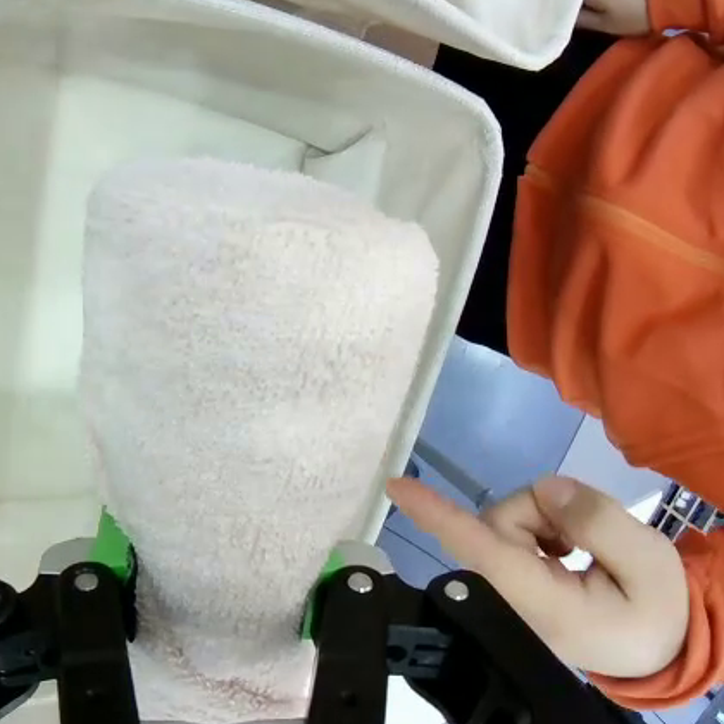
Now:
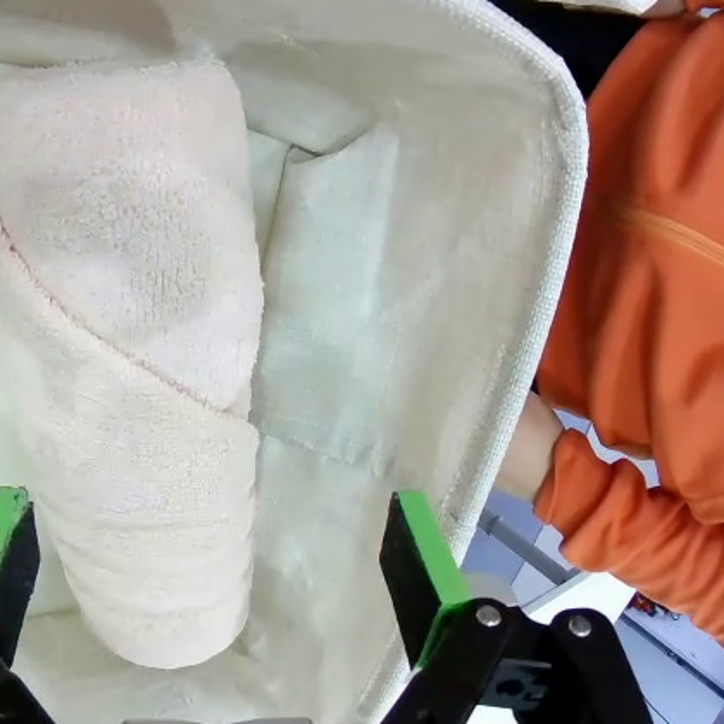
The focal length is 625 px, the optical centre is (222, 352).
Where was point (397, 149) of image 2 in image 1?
[384, 150]
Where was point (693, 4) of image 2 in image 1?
[658, 26]
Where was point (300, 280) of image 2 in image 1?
hidden
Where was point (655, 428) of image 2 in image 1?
[603, 380]
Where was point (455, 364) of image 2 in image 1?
hidden
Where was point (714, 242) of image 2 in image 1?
[653, 226]
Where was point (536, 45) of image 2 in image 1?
[470, 97]
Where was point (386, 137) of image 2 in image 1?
[377, 142]
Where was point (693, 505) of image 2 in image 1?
[637, 449]
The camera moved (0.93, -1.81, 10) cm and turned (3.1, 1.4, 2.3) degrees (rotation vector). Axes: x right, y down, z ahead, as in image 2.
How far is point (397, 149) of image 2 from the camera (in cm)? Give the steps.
In image 1: (384, 150)
Lens distortion: too large to triangulate
Depth by eye ~ 20.4 cm
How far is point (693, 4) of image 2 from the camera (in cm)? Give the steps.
In image 1: (658, 26)
Lens distortion: too large to triangulate
Depth by eye ~ 30.4 cm
